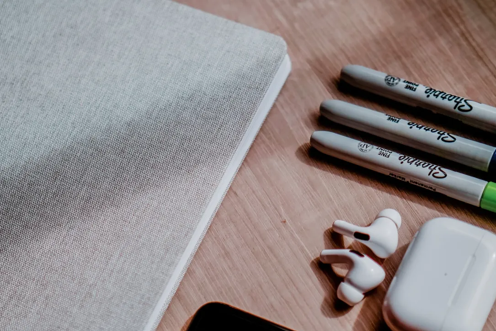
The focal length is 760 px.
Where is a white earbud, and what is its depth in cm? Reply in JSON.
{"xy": [375, 232], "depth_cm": 34.5}
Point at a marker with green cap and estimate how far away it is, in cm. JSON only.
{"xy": [453, 183], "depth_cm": 35.3}
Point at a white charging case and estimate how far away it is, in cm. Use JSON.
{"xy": [446, 284], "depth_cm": 33.0}
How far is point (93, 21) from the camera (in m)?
0.383
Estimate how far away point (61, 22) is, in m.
0.383
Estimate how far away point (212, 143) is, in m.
0.362
